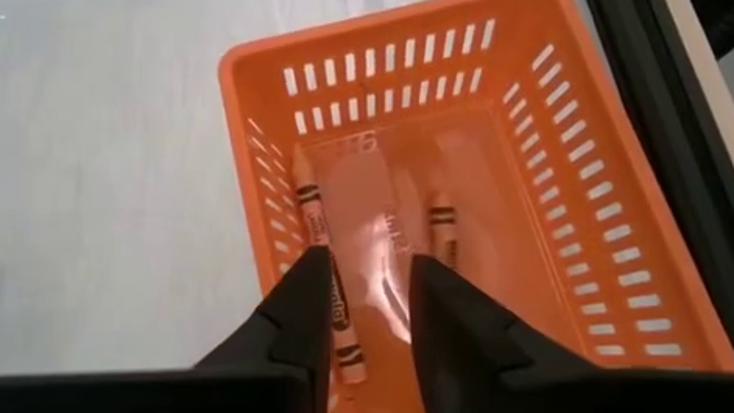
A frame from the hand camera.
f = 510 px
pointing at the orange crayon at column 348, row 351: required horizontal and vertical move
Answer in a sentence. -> It needs 0.1 centimeters to the left and 5.9 centimeters down.
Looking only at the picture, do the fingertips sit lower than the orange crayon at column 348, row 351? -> No.
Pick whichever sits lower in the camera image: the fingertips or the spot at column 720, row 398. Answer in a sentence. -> The spot at column 720, row 398 is lower in the camera image.
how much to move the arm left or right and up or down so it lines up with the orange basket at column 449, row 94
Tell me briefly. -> 4.0 centimeters to the right and 2.2 centimeters up, roughly.
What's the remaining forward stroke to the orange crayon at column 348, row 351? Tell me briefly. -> 5.0 centimeters from the fingertips.
